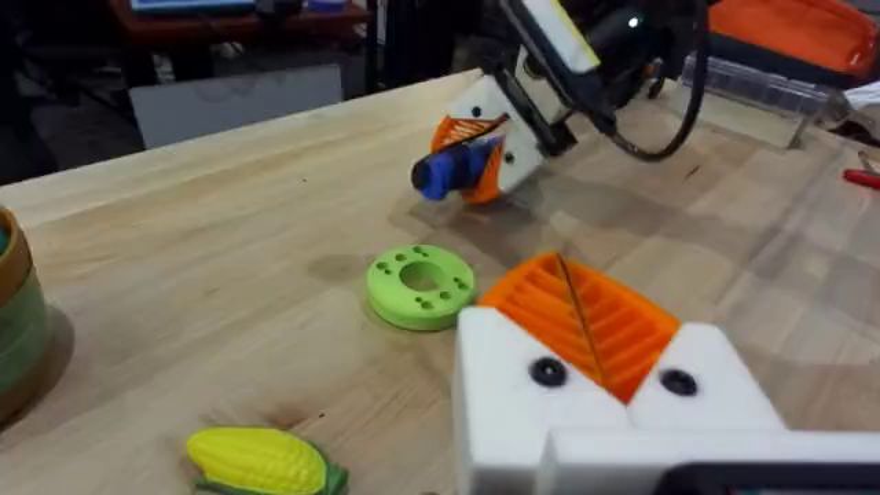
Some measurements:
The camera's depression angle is 37°.
